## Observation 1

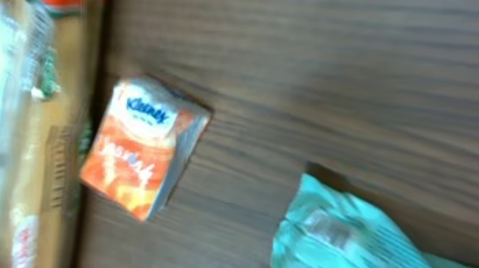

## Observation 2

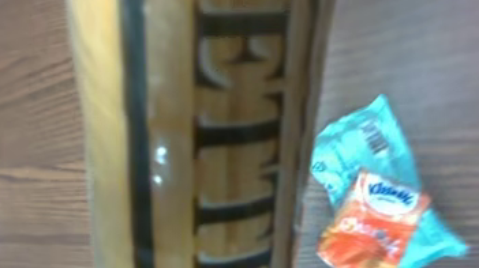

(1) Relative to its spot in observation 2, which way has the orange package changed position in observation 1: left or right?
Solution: left
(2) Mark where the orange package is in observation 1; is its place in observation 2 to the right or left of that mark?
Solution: right
